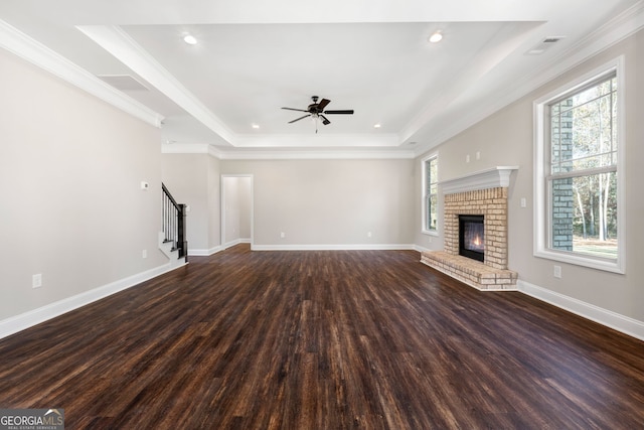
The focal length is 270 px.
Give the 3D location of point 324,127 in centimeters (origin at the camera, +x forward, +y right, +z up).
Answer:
(627, 6, 203)

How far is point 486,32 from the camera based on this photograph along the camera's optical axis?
9.52 ft

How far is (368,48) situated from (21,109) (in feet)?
11.9

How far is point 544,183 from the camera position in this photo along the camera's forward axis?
334 cm

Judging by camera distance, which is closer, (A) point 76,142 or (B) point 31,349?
(B) point 31,349

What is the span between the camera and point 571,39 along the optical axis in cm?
267

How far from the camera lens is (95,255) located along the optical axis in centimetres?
339

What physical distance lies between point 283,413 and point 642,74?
373 cm

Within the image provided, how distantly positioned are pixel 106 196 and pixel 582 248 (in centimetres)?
573

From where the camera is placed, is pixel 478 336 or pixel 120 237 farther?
pixel 120 237

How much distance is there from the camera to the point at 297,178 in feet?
25.0

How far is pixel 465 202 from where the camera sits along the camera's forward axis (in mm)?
4895

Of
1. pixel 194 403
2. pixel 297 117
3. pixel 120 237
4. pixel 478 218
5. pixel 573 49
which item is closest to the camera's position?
pixel 194 403

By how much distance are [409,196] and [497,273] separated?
13.6ft

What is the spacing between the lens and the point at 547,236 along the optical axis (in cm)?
330

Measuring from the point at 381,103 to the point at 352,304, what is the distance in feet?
11.7

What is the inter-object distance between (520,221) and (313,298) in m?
2.95

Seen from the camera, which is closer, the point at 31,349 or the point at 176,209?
the point at 31,349

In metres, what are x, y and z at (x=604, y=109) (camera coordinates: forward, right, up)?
(2.68, 2.80, 1.05)

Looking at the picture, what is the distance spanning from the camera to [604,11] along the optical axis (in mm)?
2301

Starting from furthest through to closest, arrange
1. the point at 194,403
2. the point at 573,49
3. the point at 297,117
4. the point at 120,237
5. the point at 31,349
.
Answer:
1. the point at 297,117
2. the point at 120,237
3. the point at 573,49
4. the point at 31,349
5. the point at 194,403

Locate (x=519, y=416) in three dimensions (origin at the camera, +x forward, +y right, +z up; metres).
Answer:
(1.40, 1.03, -1.04)

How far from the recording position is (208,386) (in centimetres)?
166
